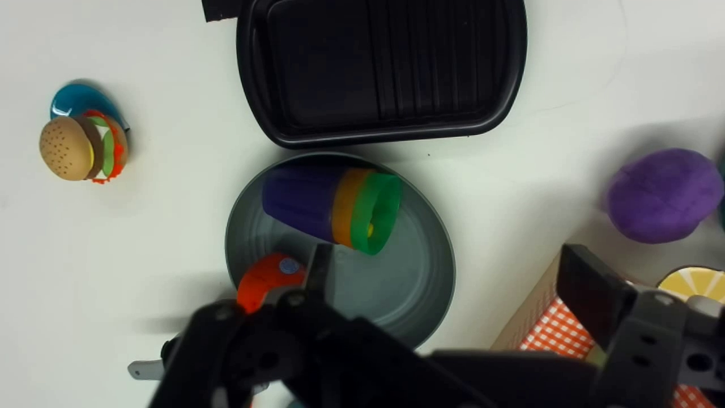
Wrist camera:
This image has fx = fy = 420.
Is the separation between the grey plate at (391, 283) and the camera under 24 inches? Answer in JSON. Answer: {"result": true}
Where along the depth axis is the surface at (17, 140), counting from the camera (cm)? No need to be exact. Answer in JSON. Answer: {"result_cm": 52}
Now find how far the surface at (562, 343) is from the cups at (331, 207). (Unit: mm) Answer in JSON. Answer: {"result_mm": 225}
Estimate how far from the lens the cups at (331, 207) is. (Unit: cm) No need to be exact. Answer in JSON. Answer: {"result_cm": 37}
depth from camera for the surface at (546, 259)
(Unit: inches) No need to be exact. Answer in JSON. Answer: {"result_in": 17}
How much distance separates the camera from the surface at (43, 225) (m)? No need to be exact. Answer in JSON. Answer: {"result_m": 0.56}
